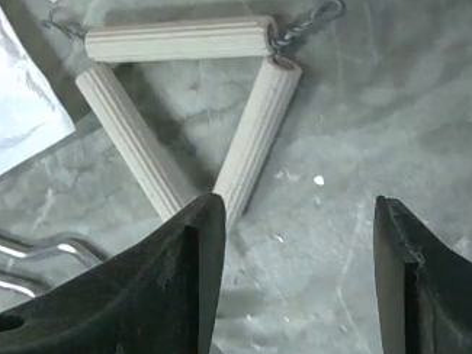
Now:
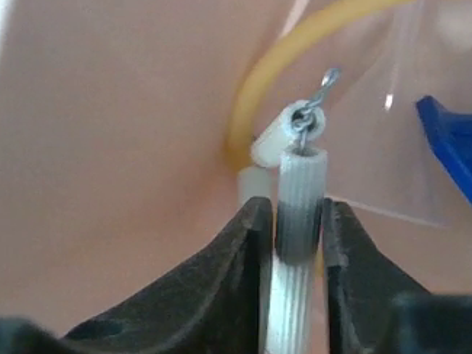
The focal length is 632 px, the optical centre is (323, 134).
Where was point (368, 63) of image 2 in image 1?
out of view
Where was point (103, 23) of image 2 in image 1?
out of view
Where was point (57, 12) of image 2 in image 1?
out of view
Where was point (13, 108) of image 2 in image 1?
out of view
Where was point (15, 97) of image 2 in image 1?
out of view
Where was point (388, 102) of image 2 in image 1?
out of view
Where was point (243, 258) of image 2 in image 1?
on the gripper
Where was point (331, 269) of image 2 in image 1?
on the gripper
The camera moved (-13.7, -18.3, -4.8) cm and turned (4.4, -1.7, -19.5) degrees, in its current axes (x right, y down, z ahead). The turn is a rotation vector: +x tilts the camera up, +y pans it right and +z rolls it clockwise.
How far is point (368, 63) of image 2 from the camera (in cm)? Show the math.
In image 1: out of view, so can't triangulate
Depth ≈ 23.3 cm
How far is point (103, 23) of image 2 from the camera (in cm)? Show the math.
In image 1: out of view, so can't triangulate
Depth ≈ 13.0 cm
